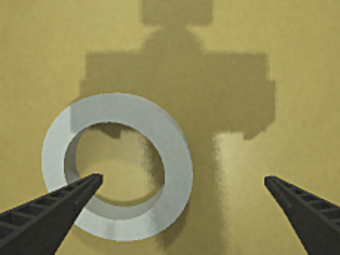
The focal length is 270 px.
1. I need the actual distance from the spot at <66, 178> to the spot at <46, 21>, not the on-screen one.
Approx. 13 centimeters
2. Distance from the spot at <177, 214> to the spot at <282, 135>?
Approx. 10 centimeters
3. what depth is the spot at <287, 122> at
Approx. 20 centimeters
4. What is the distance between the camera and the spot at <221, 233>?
Approx. 22 centimeters
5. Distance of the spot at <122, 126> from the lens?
Approx. 21 centimeters
